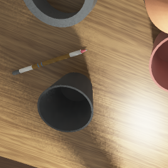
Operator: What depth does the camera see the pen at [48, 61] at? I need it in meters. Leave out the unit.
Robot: 0.421
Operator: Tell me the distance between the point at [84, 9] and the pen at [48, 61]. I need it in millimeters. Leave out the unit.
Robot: 127
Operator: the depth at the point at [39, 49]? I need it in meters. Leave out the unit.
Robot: 0.421
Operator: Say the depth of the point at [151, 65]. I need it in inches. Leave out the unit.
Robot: 12.2
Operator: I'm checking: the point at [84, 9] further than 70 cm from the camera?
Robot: No.
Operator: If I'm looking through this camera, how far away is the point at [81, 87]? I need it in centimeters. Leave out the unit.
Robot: 36.8
